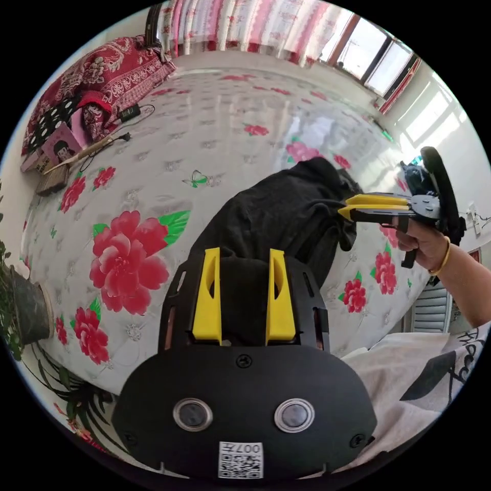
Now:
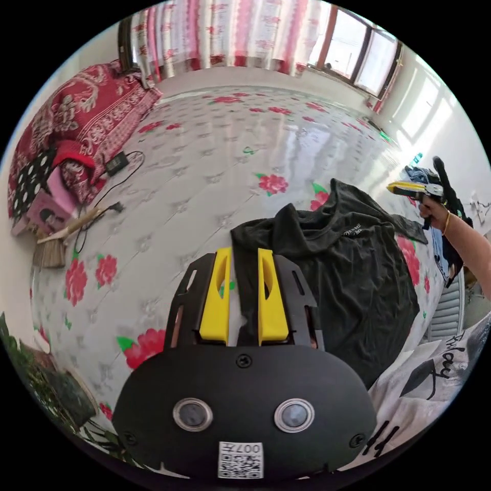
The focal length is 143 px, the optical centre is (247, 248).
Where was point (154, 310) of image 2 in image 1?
[134, 198]
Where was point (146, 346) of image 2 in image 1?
[115, 230]
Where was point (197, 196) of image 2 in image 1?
[192, 131]
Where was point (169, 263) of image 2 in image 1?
[158, 167]
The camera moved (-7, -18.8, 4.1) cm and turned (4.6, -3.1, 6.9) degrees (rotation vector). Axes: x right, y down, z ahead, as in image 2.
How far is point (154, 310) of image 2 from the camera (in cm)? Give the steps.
Same point in image 1: (134, 198)
Lens distortion: too large to triangulate
Depth by eye ≈ 24.0 cm
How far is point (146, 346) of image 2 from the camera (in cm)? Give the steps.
Same point in image 1: (115, 230)
Lens distortion: too large to triangulate
Depth by eye ≈ 20.9 cm
